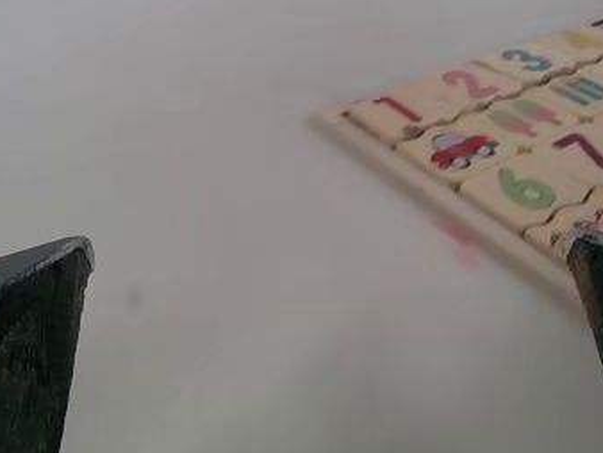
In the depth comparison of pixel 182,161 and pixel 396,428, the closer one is pixel 396,428.
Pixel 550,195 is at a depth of 8.9 in.
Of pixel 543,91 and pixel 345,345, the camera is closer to pixel 345,345.
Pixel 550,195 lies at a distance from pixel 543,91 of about 2.8 in.
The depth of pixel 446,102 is 10.5 in.
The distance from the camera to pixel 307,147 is 9.7 in.
